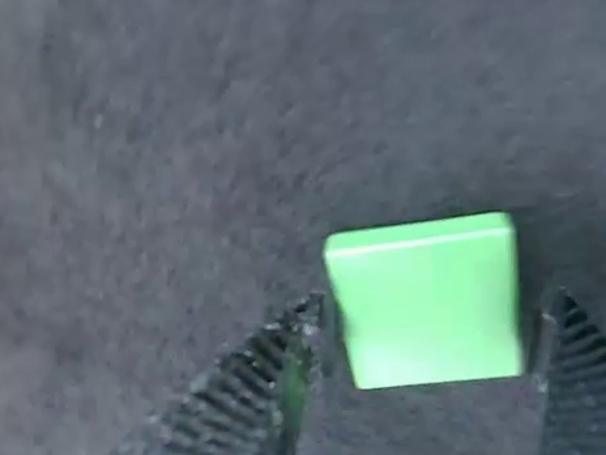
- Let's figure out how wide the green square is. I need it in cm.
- 3.6cm
